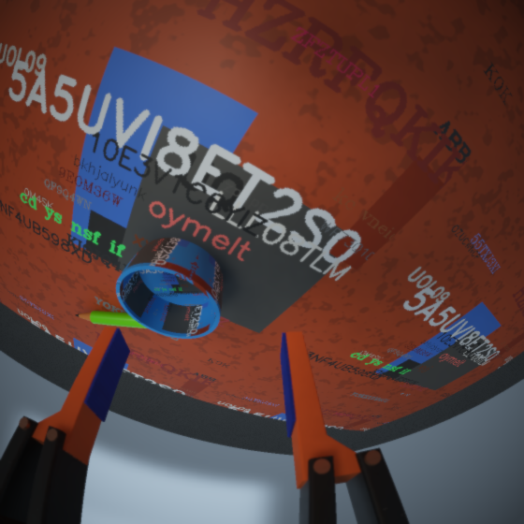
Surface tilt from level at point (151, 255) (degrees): 86
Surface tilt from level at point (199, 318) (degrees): 85
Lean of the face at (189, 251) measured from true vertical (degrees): 8
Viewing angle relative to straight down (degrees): 41
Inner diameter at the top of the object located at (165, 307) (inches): 2.2
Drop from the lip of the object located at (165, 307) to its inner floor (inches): 0.9
